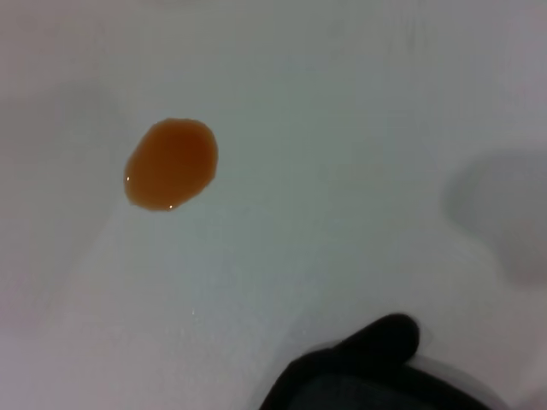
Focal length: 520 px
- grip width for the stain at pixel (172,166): 3.6 centimetres.
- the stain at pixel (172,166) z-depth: 22.9 centimetres.
